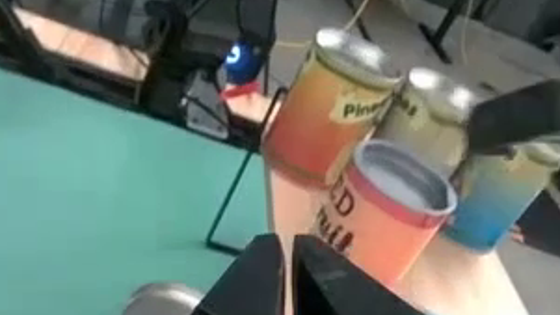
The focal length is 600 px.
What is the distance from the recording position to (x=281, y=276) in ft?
0.29

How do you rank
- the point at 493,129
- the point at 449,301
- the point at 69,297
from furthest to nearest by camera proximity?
the point at 69,297
the point at 449,301
the point at 493,129

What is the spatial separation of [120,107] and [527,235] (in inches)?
99.06

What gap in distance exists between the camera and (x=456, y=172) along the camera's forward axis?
0.46 m

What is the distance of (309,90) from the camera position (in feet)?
1.38

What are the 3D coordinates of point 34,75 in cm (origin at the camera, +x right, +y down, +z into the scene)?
(-27.6, -9.2, 66.6)

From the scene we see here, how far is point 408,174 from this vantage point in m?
0.36

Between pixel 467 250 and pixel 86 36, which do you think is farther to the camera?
pixel 86 36

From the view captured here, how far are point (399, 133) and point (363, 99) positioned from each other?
0.04m

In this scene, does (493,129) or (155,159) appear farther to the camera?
(155,159)

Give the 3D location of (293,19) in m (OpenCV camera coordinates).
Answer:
(0.074, -0.871, 3.876)

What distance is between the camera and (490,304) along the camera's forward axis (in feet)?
1.40

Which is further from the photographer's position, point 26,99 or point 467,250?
point 26,99

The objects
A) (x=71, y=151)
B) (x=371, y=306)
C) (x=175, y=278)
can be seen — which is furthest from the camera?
(x=71, y=151)

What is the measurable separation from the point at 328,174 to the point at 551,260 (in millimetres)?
2578

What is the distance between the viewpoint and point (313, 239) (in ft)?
0.34

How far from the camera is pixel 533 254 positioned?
106.19 inches

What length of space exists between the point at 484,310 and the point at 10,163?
425 mm

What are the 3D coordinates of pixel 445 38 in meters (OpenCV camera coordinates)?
(1.273, -0.922, 4.805)

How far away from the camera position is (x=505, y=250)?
2.61 metres

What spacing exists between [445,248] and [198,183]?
0.29m

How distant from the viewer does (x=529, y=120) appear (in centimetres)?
24.0

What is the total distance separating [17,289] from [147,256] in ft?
0.39
